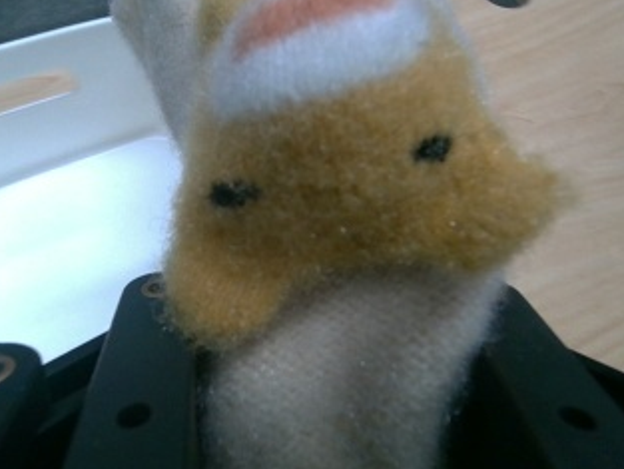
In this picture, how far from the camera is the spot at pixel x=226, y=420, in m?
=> 0.061 metres.
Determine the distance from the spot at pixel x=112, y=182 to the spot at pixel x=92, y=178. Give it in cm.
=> 1.5 centimetres.
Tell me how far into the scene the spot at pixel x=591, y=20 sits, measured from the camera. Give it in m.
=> 0.414 metres.
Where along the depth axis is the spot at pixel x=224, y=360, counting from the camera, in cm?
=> 6.3 centimetres.
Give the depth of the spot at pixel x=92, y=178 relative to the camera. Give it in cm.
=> 28.7 centimetres.
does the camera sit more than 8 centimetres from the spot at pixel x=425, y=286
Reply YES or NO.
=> NO.
